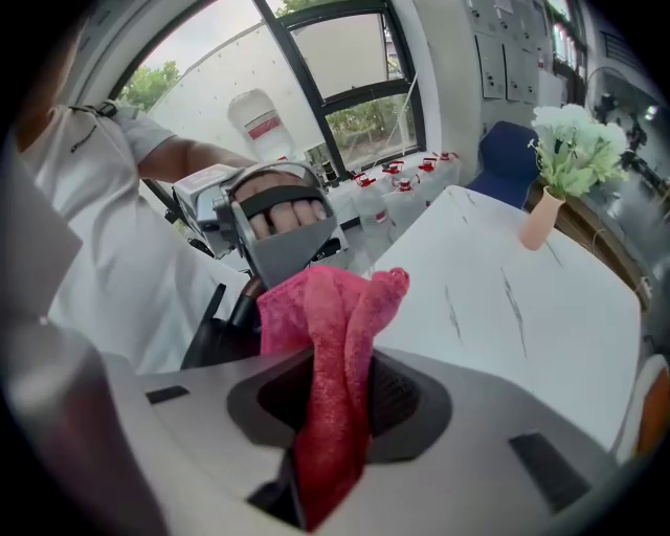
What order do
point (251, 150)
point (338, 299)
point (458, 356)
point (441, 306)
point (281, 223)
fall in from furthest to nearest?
1. point (251, 150)
2. point (441, 306)
3. point (458, 356)
4. point (281, 223)
5. point (338, 299)

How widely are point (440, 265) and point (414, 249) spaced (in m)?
0.07

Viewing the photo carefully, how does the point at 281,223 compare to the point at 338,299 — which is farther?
the point at 281,223

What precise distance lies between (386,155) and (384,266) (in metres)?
1.67

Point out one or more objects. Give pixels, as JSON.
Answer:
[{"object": "kettle", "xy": [215, 340]}]

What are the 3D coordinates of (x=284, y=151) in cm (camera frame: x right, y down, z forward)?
(-34.9, -70.7, 81.7)

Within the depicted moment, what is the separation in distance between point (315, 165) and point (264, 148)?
73.0 centimetres

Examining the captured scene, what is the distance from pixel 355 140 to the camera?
136.6cm

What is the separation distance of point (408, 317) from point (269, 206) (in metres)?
0.26

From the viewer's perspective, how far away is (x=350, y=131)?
50.64 inches

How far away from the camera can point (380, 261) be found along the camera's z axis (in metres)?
0.34

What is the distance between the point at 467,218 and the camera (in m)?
0.32

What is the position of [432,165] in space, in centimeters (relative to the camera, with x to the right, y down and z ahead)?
(69.1, -75.1, 96.9)

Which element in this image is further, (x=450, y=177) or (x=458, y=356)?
(x=450, y=177)

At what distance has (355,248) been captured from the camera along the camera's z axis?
1489 millimetres

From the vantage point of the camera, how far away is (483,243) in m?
0.27

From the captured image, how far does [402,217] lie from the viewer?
1.08 m

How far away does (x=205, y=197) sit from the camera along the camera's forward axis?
0.12 metres
